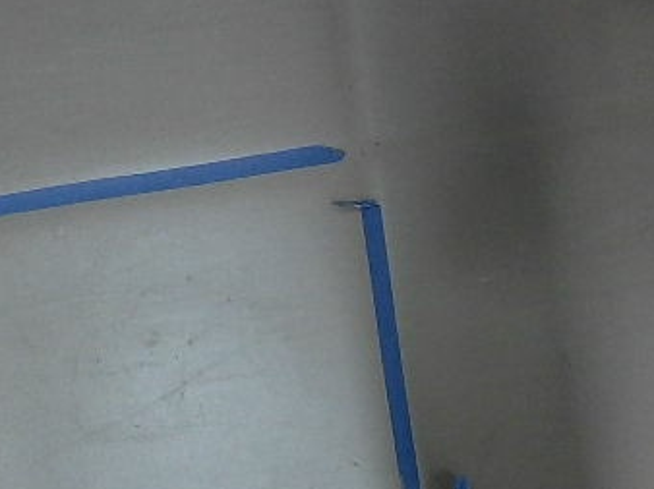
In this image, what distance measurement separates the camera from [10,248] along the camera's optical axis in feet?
1.500

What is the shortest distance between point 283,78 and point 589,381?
217 millimetres

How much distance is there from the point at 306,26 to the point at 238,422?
20.2 cm

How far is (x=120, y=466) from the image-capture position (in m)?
0.465

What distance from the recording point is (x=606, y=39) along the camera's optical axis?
442mm

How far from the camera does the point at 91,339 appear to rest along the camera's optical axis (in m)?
0.460

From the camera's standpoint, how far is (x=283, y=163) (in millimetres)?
451

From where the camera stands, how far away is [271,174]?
45.1cm

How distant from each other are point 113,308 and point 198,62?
130mm

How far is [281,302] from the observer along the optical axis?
0.456m

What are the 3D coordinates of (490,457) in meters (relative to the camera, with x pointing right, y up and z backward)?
(0.085, -0.111, -0.460)

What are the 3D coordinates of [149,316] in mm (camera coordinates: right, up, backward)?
(-91, -37, -458)

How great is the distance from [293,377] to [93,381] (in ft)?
0.340

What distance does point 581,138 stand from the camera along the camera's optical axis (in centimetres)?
44.6

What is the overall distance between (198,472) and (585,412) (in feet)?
0.668

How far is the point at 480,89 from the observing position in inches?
17.54

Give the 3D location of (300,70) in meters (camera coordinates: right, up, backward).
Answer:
(-0.013, 0.085, -0.447)

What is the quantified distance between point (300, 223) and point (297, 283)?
0.100 ft
